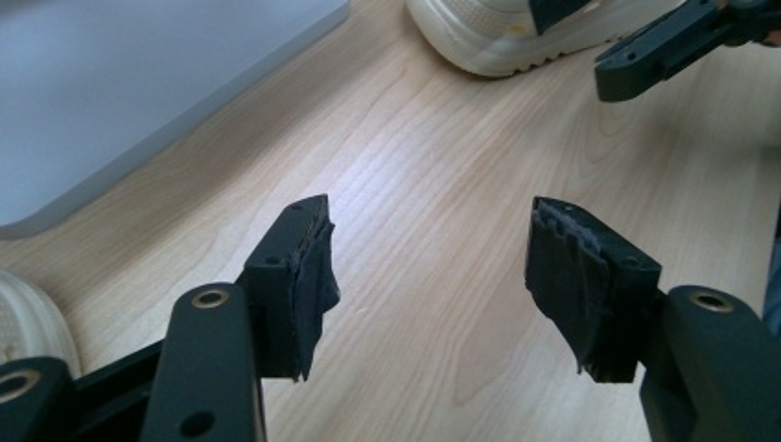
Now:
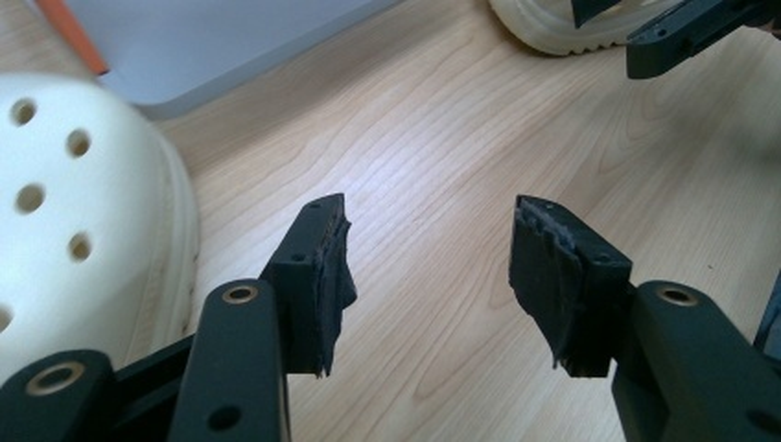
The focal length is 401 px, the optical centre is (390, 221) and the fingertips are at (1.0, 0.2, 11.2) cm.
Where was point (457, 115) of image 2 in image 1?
[399, 164]
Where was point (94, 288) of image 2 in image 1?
out of view
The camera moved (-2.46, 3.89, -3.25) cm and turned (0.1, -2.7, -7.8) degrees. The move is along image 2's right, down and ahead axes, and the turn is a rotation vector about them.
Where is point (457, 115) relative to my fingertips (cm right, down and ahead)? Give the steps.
In image 1: (399, 164)
Lens distortion: small
Without the rotation = (399, 164) rotated by (-0.1, 2.7, 7.8) degrees = (426, 168)
Parallax in y = 168 - 115 = 53 px
Pixels from centre = 168 - 221 = -53 px
Depth = (focal length · move down - pixels from centre · move ahead) / parallax = (401 · 3.89 - (-53) · (-3.25)) / 53 = (1559.89 - 172.25) / 53 = 1387.64 / 53 = 26.2 cm
Right of the camera = (x - centre x) · depth / focal length = (457 - 390) · 26.2 / 401 = 4.4 cm
Down from the camera = (y - centre y) · depth / focal length = (115 - 221) · 26.2 / 401 = -6.9 cm
Offset = (right, down, depth) - fingertips = (4.4, -6.9, 26.2) - (1.0, 0.2, 11.2) = (3.4, -7.1, 15.0) cm
Between the fingers? no
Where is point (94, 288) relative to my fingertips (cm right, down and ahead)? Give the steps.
In image 1: out of view, so can't triangulate
Estimated depth ≈ 11.3 cm
Right of the camera = (x - centre x) · depth / focal length = (94 - 390) · 11.3 / 401 = -8.3 cm
Down from the camera = (y - centre y) · depth / focal length = (288 - 221) · 11.3 / 401 = 1.9 cm
Offset = (right, down, depth) - fingertips = (-8.3, 1.9, 11.3) - (1.0, 0.2, 11.2) = (-9.3, 1.7, 0.1) cm
Between the fingers? no
